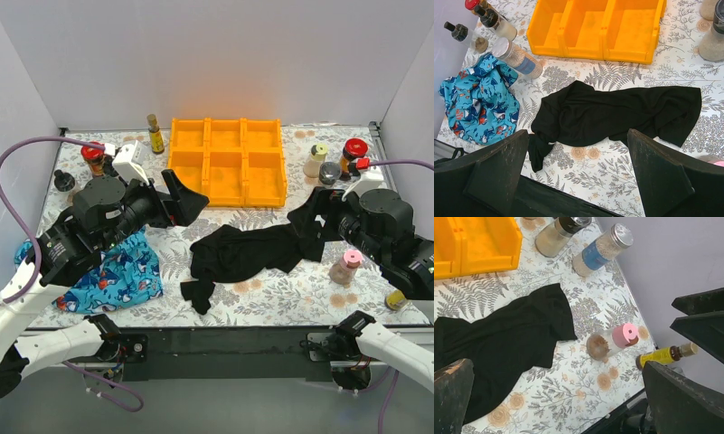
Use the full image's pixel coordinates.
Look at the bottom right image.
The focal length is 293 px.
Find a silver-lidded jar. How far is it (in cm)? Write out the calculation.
Position in the image: (603, 250)
Endpoints: (575, 271), (629, 230)
Span in the image = sqrt((629 - 575)^2 + (271 - 230)^2) = 68 px
True span ≈ 15.7 cm
Distance from the camera = focal length * true span / span in the image = 293 * 15.7 / 68 = 67.6 cm
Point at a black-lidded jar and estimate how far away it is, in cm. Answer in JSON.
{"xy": [562, 228], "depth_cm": 60.3}
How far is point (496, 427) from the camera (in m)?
0.49
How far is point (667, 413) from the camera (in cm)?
11.8
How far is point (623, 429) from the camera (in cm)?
61.8
